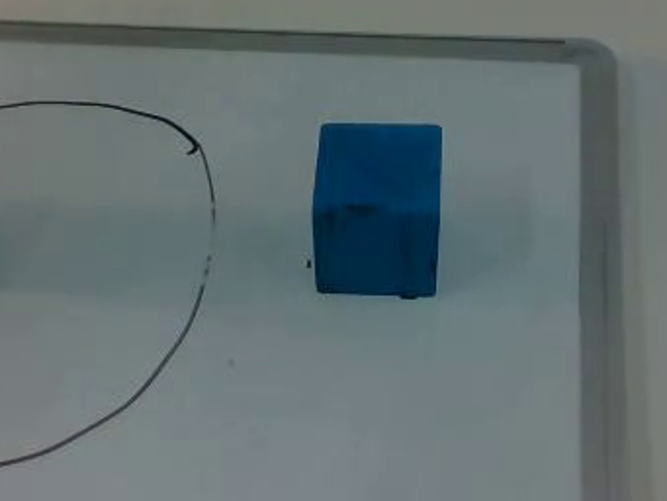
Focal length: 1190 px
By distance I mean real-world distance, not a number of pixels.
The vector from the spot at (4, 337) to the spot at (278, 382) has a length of 0.11 m.
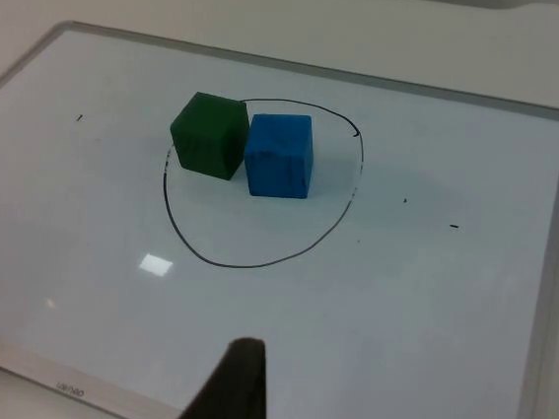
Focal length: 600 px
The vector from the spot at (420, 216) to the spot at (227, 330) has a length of 0.18 m.
